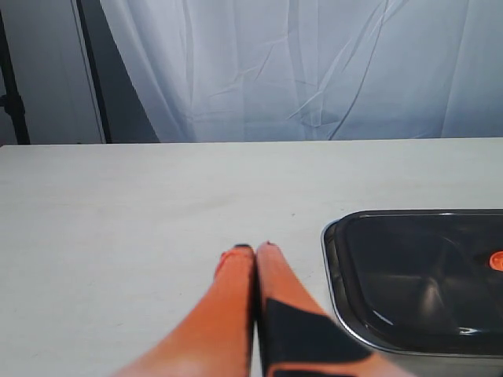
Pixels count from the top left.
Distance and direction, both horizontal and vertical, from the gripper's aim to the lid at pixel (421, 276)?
Right by 134 millimetres / down by 116 millimetres

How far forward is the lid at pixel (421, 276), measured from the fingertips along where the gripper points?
160 millimetres

